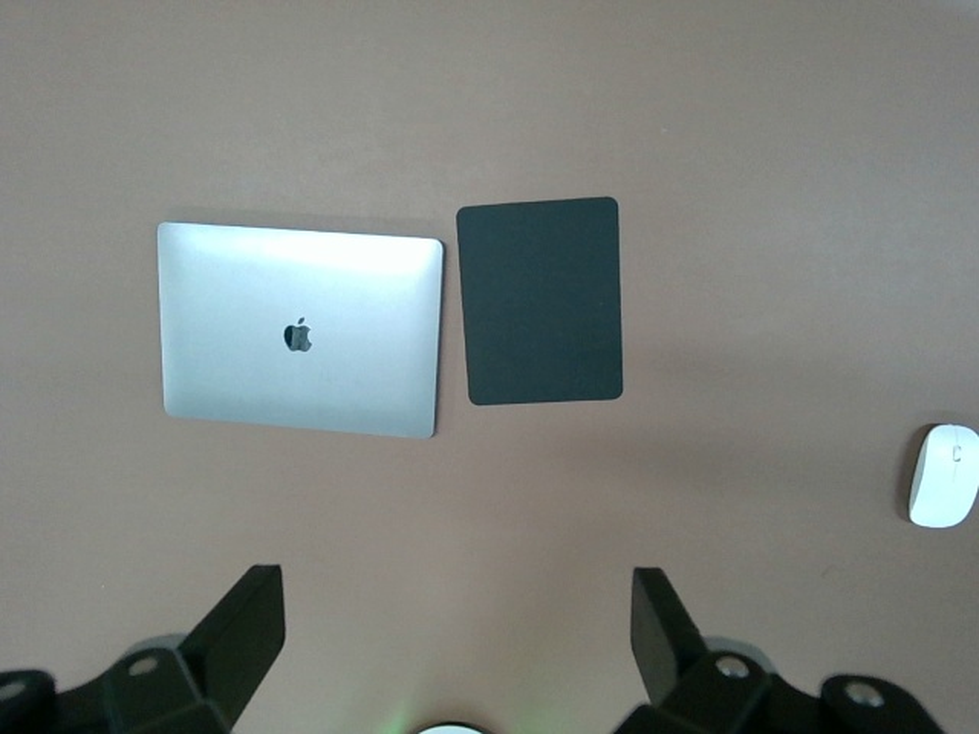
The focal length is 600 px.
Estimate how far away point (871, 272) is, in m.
0.592
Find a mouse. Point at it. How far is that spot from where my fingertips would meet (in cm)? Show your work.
Where the fingertips would meet: pixel (457, 597), depth ≈ 16.4 cm
Mouse: pixel (943, 476), depth ≈ 60.1 cm
Forward = object depth - fingertip depth = 60.1 - 16.4 = 43.7 cm
Right of the fingertips ≈ 46.9 cm
Down from the fingertips ≈ 4.3 cm
Total distance = √(forward² + right² + down²) = √(43.7² + 46.9² + 4.3²) = 64.2 cm
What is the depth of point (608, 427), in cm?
63.5
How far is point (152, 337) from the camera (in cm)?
64.5
